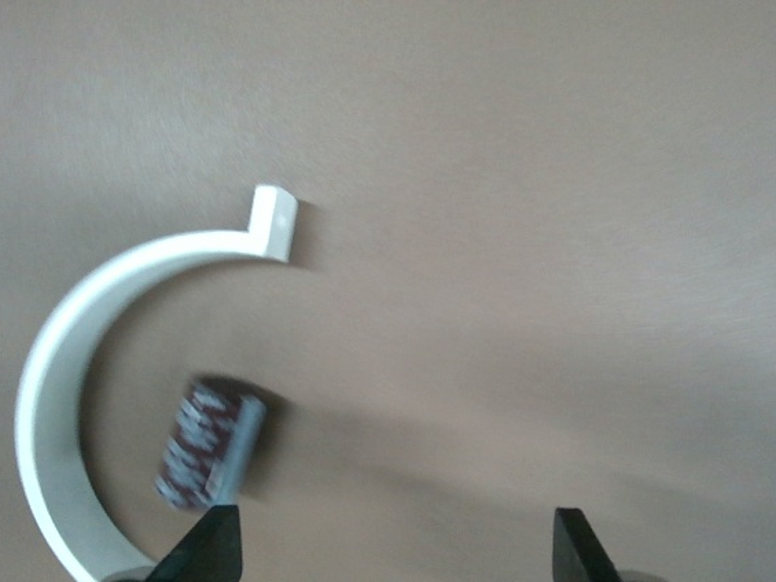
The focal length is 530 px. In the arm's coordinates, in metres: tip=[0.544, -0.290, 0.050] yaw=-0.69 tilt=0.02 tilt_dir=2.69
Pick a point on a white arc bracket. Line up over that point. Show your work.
White arc bracket: pixel (83, 536)
Spot straight below the gripper: (408, 470)
Offset right in the image ≈ -0.133 m
Offset up in the image ≈ -0.021 m
Image right, in the arm's axes = (cos(yaw), sin(yaw)) = (cos(-0.69), sin(-0.69)) = (0.771, -0.637)
Image up, in the arm's axes = (-sin(yaw), cos(yaw)) = (0.637, 0.771)
Move = offset right × image right + offset up × image up = -0.133 × (0.771, -0.637) + (-0.021) × (0.637, 0.771) = (-0.116, 0.069) m
New position = tip + move = (0.544, -0.290) + (-0.116, 0.069) = (0.428, -0.221) m
Distance to move = √((-0.116)² + 0.069²) = 0.135 m
Lined up before moving (within 0.02 m)? 0.135 ≥ 0.02, so no
